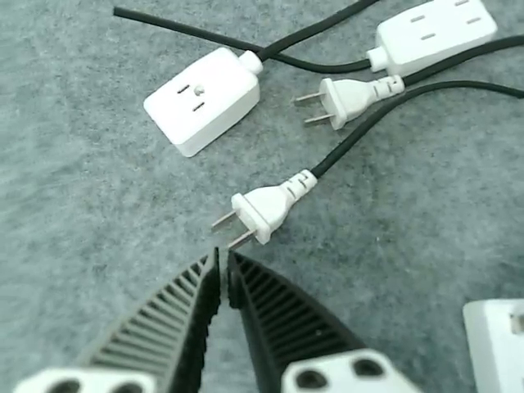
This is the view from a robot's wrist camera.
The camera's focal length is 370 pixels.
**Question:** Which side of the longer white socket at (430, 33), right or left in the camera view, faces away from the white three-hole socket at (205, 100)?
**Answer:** right

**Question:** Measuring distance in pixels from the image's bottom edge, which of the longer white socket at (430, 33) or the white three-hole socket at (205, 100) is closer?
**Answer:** the white three-hole socket

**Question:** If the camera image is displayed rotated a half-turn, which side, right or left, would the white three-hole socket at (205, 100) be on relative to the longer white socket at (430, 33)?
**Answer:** right

